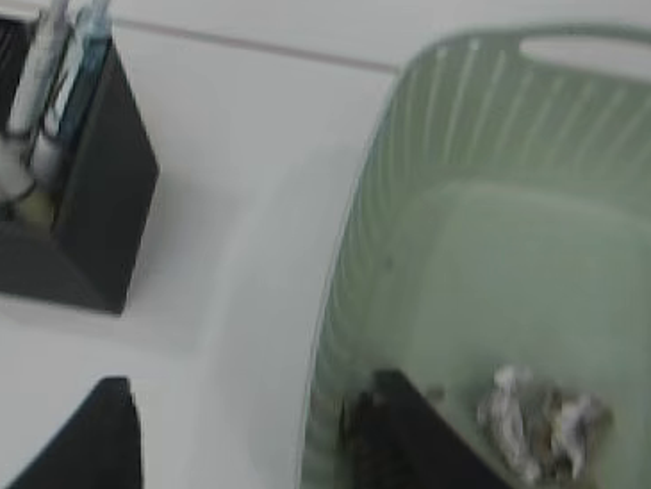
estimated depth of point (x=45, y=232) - 0.256 m
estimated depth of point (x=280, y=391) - 0.344 m
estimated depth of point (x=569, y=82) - 0.318 m
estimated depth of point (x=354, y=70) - 0.396 m
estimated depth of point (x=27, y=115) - 0.283 m
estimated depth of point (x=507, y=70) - 0.314 m
